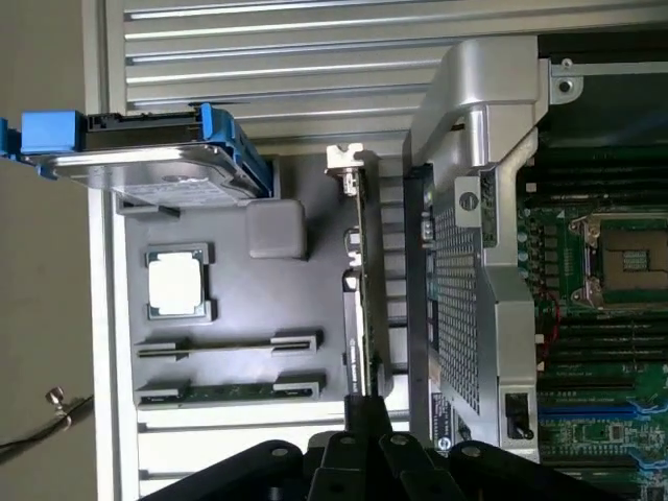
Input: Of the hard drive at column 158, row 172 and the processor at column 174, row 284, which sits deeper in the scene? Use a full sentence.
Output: Between the hard drive at column 158, row 172 and the processor at column 174, row 284, the more distant from the lens is the processor.
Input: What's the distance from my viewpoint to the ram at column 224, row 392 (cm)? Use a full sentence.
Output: The distance between the lens and the ram at column 224, row 392 is 33 cm.
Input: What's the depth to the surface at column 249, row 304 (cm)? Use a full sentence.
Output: Looking through the camera, the surface at column 249, row 304 is about 34 cm away.
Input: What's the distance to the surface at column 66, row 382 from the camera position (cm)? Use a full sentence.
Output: The surface at column 66, row 382 is at a depth of 120 cm.
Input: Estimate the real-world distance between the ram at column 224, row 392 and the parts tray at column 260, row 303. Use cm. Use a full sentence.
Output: The distance from the ram at column 224, row 392 to the parts tray at column 260, row 303 is 8 cm.
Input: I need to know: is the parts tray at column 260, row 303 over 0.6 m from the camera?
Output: no
